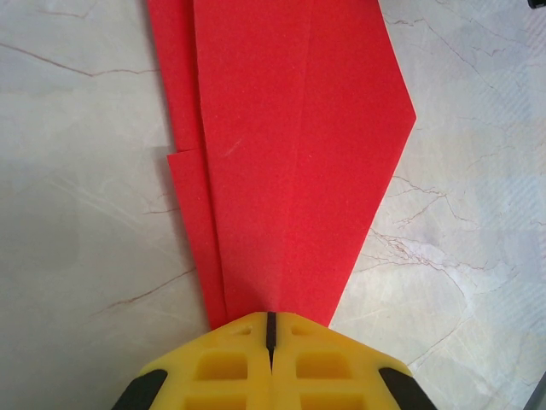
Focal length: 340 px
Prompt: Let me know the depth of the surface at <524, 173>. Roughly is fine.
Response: approximately 25 centimetres

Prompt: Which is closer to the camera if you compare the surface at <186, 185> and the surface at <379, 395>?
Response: the surface at <379, 395>

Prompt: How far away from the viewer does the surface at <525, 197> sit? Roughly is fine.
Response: approximately 25 centimetres

